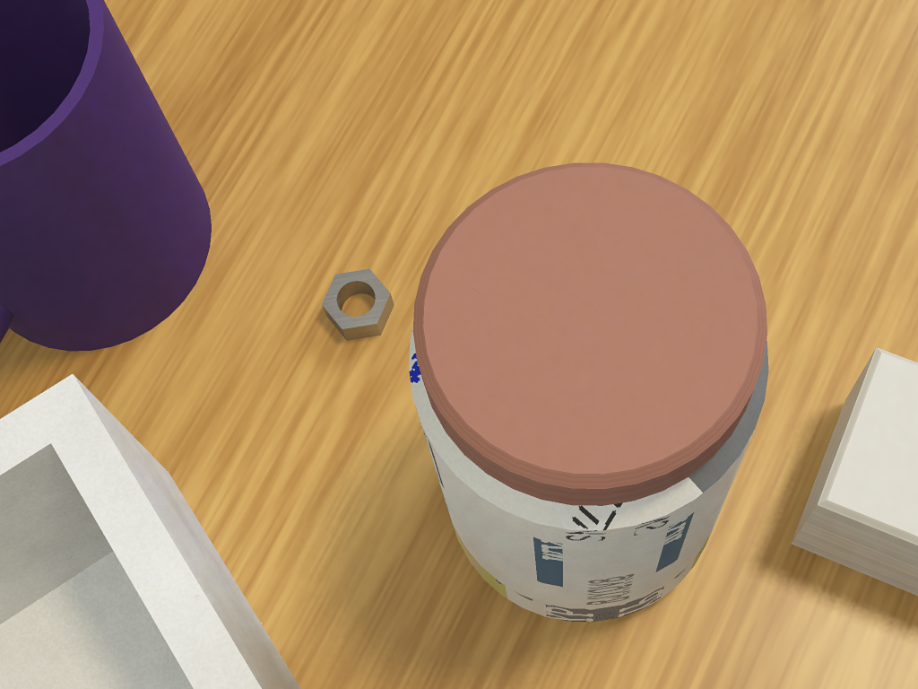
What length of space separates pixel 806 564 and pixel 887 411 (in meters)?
0.050

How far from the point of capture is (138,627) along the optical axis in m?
0.339

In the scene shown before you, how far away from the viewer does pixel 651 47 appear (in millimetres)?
392

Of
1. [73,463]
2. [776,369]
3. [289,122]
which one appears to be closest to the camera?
[73,463]

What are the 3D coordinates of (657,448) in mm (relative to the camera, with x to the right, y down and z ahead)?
(33, 17, 227)

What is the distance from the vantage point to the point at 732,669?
0.328m

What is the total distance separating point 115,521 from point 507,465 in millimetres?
91

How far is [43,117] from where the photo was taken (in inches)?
14.81

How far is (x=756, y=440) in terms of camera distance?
34.8cm

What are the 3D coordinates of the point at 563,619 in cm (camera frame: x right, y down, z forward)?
(2.5, 6.6, 32.8)

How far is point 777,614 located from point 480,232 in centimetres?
14.3

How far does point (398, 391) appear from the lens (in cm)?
36.0

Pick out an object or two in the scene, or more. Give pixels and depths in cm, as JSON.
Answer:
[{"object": "nut", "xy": [350, 288], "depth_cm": 36.6}]

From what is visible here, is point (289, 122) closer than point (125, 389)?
No

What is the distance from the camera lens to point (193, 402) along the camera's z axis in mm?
363

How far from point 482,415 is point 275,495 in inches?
5.28

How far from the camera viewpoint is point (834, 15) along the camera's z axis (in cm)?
39.2

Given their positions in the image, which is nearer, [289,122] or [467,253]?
[467,253]
